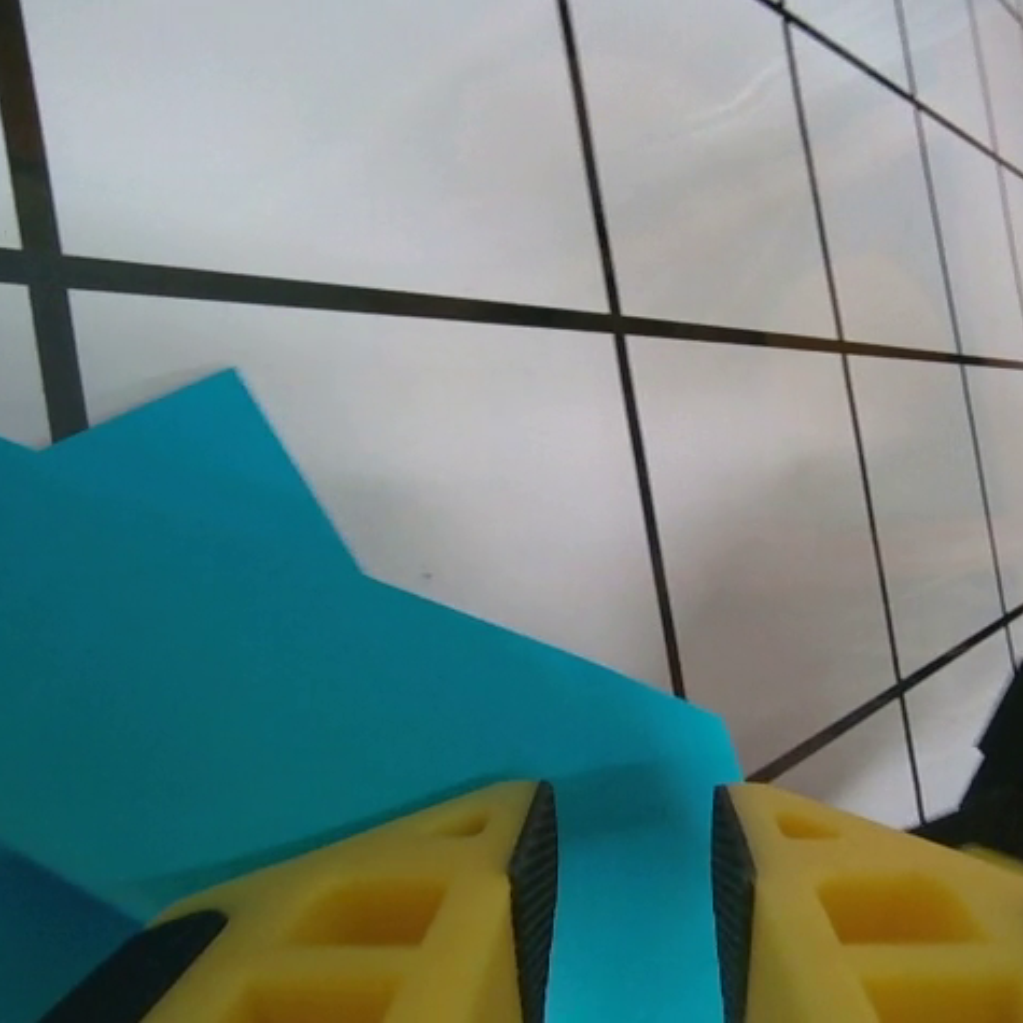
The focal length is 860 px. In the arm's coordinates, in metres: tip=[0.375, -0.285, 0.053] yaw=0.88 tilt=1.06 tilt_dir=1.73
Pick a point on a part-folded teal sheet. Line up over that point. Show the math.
Part-folded teal sheet: pixel (184, 698)
Where the gripper would land: (625, 820)
Gap right in the picture ≈ -0.041 m
Gap up in the picture ≈ 0.013 m
Picture right, in the arm's axes = (cos(yaw), sin(yaw)) = (cos(0.88), sin(0.88)) = (0.637, 0.771)
Picture up, in the arm's axes = (-sin(yaw), cos(yaw)) = (-0.771, 0.637)
Move = gap right × picture right + gap up × picture up = -0.041 × (0.637, 0.771) + 0.013 × (-0.771, 0.637) = (-0.036, -0.023) m
New position = tip + move = (0.375, -0.285) + (-0.036, -0.023) = (0.339, -0.308) m
Length of the move = √((-0.036)² + (-0.023)²) = 0.043 m
Already lined up (within 0.02 m)? 0.043 ≥ 0.02, so no
